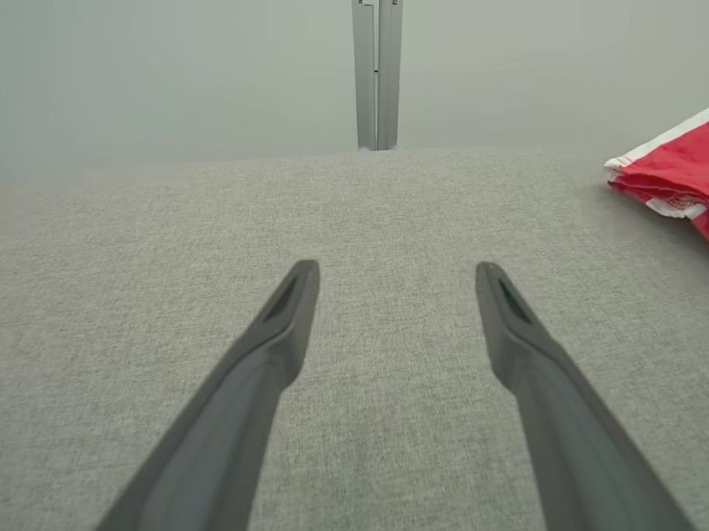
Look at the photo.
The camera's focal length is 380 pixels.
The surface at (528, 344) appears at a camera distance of 7.7 centimetres.
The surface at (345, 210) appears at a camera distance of 27.6 centimetres.
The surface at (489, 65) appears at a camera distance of 63.3 centimetres.
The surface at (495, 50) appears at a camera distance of 61.7 centimetres.
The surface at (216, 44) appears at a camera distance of 57.5 centimetres.
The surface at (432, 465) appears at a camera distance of 14.2 centimetres.
